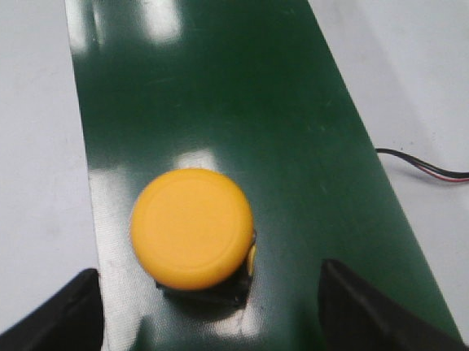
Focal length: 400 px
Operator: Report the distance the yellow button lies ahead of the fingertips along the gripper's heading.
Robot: 1.1cm.
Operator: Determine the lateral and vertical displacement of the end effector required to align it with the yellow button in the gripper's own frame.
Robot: Left: 0.8cm; up: 1.5cm.
